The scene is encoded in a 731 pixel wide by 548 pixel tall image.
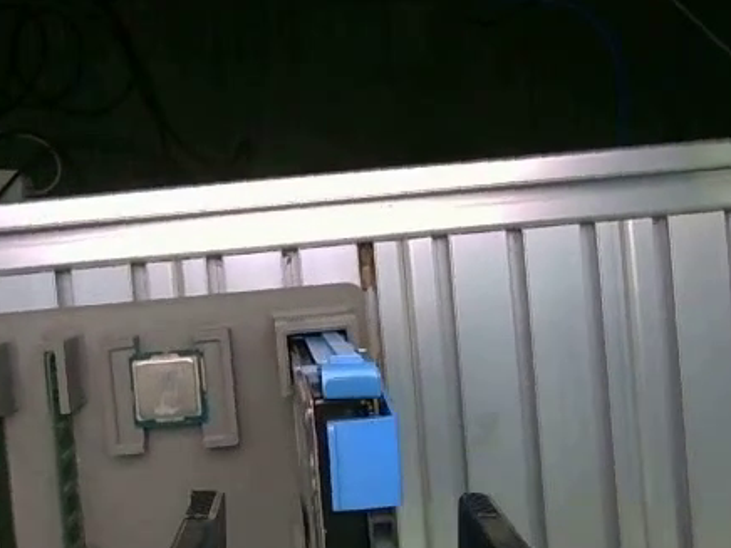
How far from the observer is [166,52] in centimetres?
113.0

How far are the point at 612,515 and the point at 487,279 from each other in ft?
0.476

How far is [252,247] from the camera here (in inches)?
13.56

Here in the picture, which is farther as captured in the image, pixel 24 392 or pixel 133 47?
pixel 133 47

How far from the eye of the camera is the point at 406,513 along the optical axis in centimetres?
35.9

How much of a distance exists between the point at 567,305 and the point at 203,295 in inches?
7.58

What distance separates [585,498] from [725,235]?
160 millimetres

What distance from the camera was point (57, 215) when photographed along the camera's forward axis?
1.083ft

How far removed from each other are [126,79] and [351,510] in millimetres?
1097

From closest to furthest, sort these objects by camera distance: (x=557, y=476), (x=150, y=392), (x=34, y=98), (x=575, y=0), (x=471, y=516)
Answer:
(x=471, y=516) < (x=150, y=392) < (x=557, y=476) < (x=34, y=98) < (x=575, y=0)

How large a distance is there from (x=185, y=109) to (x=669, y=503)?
3.251ft

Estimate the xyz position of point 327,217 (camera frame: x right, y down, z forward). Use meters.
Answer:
(-0.020, -0.030, 0.349)

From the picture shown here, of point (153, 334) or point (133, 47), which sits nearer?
point (153, 334)

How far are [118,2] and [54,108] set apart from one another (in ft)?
0.714

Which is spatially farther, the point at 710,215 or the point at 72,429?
the point at 710,215

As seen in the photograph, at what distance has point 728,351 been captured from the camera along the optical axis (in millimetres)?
377

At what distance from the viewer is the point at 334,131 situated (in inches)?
46.08

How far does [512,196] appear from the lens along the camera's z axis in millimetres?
361

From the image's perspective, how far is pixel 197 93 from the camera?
113.8cm

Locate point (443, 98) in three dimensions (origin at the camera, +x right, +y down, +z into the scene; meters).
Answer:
(0.137, -0.314, 1.194)

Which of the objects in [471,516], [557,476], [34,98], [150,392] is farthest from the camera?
[34,98]

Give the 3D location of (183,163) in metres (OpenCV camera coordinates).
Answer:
(-0.320, -0.195, 1.140)

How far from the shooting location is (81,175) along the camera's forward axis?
1121 millimetres
